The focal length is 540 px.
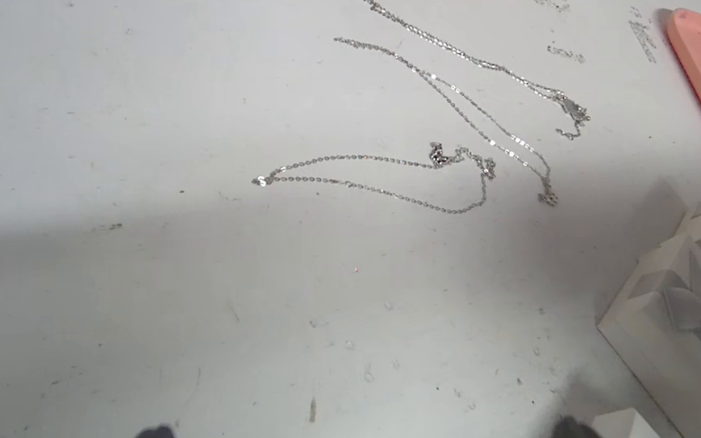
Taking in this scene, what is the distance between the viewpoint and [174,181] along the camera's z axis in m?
0.24

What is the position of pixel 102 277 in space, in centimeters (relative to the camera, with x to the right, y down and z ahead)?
(-9.5, 2.0, 21.5)

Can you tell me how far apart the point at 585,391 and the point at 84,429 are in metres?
0.23

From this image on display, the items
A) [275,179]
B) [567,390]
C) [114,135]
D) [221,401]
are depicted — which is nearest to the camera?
[221,401]

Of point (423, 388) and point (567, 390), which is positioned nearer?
point (423, 388)

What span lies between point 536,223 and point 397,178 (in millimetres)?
92

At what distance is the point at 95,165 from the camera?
0.754 feet

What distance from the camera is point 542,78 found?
384mm

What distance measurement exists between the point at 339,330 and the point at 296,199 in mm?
60

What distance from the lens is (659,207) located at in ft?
1.24

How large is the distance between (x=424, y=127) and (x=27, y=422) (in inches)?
8.92

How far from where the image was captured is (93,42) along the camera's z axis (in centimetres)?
25.2

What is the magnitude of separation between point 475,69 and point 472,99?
0.090ft

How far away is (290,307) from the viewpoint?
0.791 feet

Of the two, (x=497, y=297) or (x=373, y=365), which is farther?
(x=497, y=297)

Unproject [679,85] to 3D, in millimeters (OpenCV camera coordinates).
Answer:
(293, -113, 466)

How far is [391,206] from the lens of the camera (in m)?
0.28

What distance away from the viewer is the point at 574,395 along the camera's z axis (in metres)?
0.28

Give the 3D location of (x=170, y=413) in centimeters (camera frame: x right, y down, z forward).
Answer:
(-6.5, 6.4, 20.8)

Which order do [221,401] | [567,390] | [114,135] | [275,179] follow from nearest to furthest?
[221,401] → [114,135] → [275,179] → [567,390]

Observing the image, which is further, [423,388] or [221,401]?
[423,388]

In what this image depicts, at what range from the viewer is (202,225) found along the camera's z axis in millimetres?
239

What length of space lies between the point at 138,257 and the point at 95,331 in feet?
0.10
